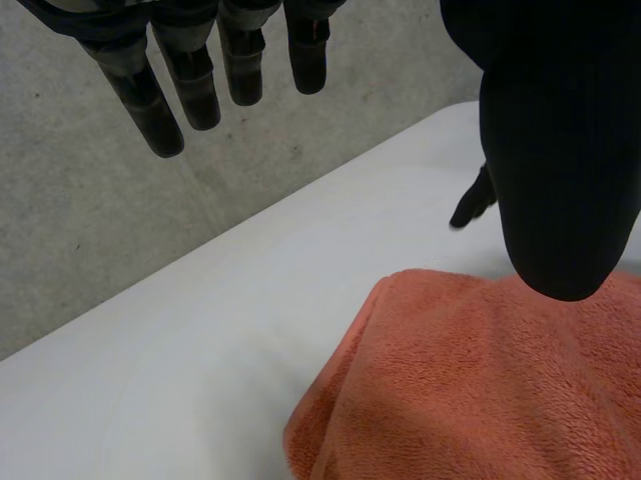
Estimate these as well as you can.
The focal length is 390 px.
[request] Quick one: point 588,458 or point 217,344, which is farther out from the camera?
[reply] point 217,344
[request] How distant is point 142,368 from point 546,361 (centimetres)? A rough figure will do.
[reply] 38 cm
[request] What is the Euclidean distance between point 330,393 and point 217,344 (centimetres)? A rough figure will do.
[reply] 18 cm
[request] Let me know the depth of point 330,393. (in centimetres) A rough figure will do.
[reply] 26 cm
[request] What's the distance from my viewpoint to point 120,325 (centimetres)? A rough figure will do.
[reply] 54 cm
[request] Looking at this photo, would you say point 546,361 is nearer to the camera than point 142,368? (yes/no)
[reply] yes
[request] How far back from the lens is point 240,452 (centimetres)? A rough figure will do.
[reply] 27 cm
